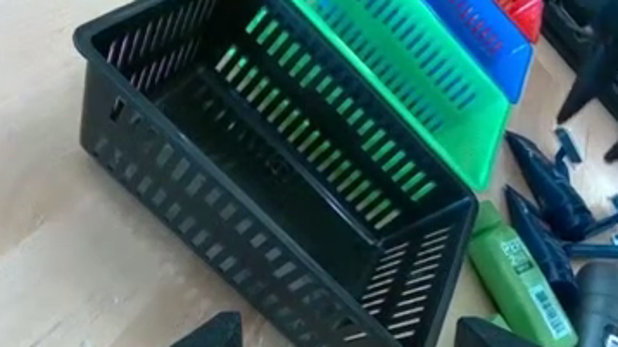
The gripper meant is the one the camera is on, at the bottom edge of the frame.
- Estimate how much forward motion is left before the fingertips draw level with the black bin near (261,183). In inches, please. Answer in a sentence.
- The forward distance from the fingertips along the gripper's axis to the black bin near (261,183) is 6.6 in.
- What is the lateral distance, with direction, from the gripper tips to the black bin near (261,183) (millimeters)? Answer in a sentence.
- Lining my fingers up with the black bin near (261,183) takes a sideways move of 29 mm left.
